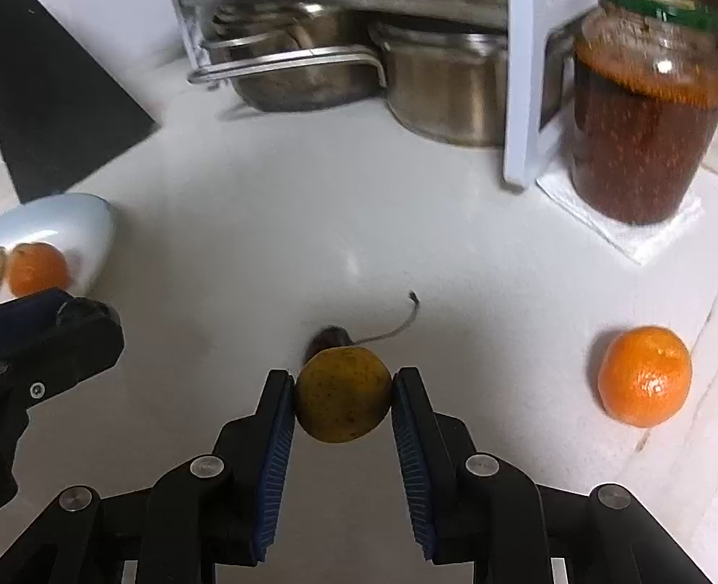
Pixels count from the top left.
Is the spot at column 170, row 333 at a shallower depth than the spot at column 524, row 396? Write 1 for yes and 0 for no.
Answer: 0
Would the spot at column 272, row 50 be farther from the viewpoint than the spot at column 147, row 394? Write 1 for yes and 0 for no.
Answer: 1
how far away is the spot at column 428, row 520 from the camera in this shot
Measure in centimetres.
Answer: 7.4 cm
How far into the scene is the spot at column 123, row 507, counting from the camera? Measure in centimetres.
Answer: 7.1 cm
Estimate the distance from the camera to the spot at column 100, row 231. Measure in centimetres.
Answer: 28.8 cm
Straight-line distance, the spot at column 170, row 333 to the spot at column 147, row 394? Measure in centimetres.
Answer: 4.1 cm
